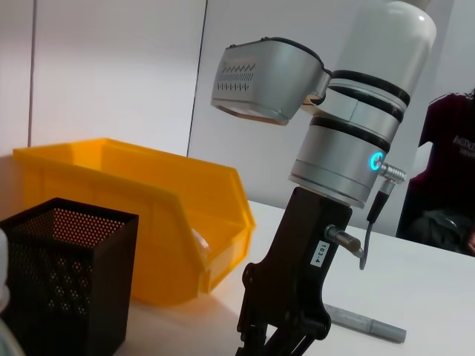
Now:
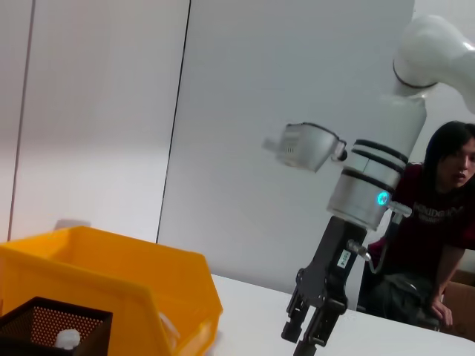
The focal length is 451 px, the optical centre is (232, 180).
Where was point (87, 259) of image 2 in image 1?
[114, 173]
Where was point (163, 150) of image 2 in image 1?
[192, 66]
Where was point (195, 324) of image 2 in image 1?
[227, 240]
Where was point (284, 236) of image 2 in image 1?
hidden
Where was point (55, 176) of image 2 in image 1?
[76, 81]
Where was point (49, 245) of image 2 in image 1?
[73, 155]
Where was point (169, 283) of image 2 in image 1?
[199, 198]
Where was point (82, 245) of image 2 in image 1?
[108, 157]
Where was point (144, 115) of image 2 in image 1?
[170, 23]
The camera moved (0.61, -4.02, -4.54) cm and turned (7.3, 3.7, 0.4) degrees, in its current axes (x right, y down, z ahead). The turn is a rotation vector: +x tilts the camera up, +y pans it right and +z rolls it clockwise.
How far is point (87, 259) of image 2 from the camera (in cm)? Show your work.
In image 1: (114, 173)
Lens distortion: small
With the camera's turn undone = (114, 173) rotated by (-7.3, -3.7, -0.4) degrees = (82, 232)
Parallax in y = 232 − 259 = -27 px
Pixels from centre = 232 − 180 = 52 px
Depth = (focal length × move down − pixels from centre × move ahead) / parallax = (451 × (-4.02) − 52 × (-4.54)) / (-27) = (-1813.02 − (-236.08)) / (-27) = -1576.94 / (-27) = 58.4 cm
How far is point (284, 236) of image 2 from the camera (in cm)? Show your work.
In image 1: hidden, so can't triangulate
Depth ≈ 84.4 cm
